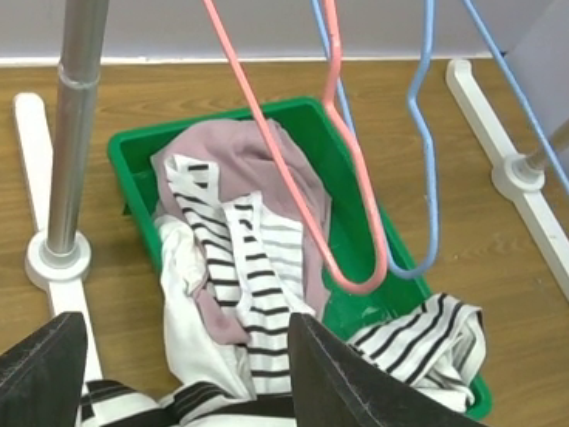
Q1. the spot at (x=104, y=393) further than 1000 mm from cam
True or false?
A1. False

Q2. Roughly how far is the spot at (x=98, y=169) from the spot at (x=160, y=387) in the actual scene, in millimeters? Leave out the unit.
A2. 237

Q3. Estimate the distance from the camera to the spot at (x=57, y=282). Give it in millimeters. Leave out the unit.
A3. 518

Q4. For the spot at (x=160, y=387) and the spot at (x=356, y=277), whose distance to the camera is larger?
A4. spot at (x=356, y=277)

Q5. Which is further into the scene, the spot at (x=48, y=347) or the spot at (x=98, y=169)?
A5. spot at (x=98, y=169)

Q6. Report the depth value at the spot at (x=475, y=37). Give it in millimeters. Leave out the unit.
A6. 909

